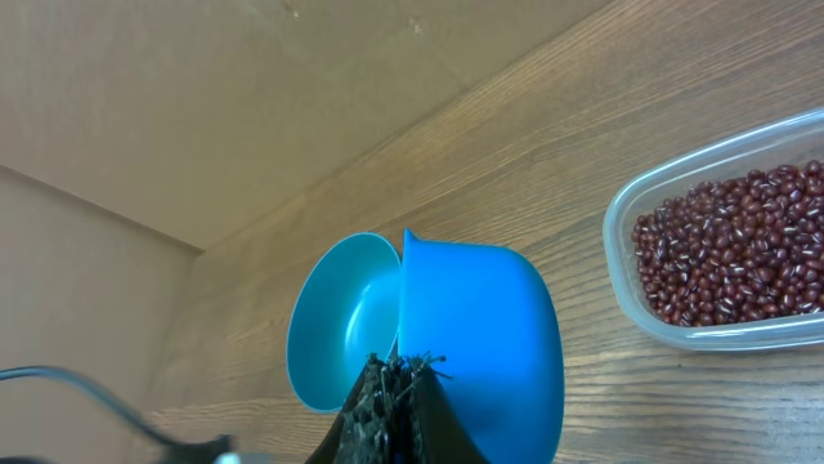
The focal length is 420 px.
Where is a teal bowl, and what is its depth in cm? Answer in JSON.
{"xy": [348, 307], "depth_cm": 46.5}
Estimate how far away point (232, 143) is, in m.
0.690
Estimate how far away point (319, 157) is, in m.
0.707
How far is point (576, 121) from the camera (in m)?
0.423
